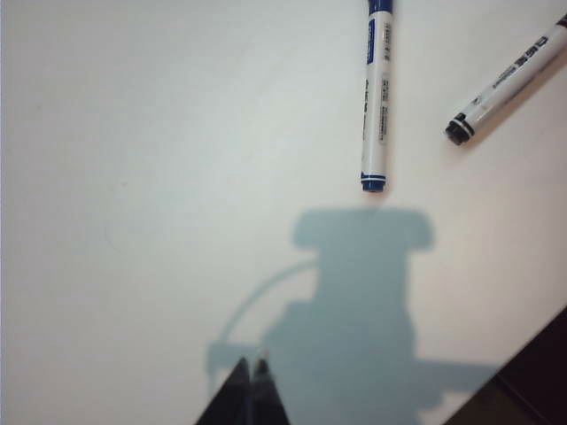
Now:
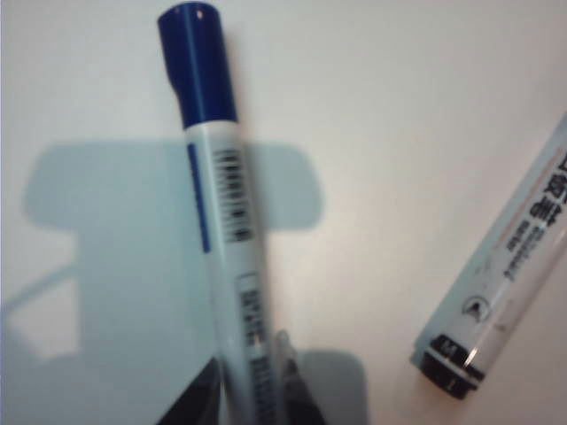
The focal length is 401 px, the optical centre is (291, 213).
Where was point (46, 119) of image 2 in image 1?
[312, 14]
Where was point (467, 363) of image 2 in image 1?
[464, 120]
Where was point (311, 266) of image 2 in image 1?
[407, 84]
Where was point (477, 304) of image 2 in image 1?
[476, 98]
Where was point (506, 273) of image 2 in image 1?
[493, 86]
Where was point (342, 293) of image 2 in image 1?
[418, 97]
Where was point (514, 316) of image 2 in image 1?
[492, 104]
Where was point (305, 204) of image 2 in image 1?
[411, 57]
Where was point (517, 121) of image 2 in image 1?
[526, 27]
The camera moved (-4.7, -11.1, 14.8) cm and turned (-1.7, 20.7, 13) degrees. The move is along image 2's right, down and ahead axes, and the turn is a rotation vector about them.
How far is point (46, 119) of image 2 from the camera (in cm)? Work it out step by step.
Match in image 1: (312, 14)
Lens distortion: small
Corrected for the turn = (312, 14) rotated by (1.7, -20.7, -13) degrees = (111, 2)
Disparity in y = 2 - 119 = -117 px
Pixels from centre = 2 - 213 = -211 px
Depth = (focal length * move down - pixels from centre * move ahead) / disparity = (401 * (-11.1) - (-211) * 14.8) / (-117) = (-4451.1 - (-3122.8)) / (-117) = -1328.3 / (-117) = 11.4 cm
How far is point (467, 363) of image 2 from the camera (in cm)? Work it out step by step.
Match in image 1: (464, 120)
Lens distortion: small
Corrected for the turn = (464, 120) rotated by (1.7, -20.7, -13) degrees = (287, 96)
Disparity in y = 96 - 363 = -267 px
Pixels from centre = 96 - 213 = -117 px
Depth = (focal length * move down - pixels from centre * move ahead) / disparity = (401 * (-11.1) - (-117) * 14.8) / (-267) = (-4451.1 - (-1731.6)) / (-267) = -2719.5 / (-267) = 10.2 cm
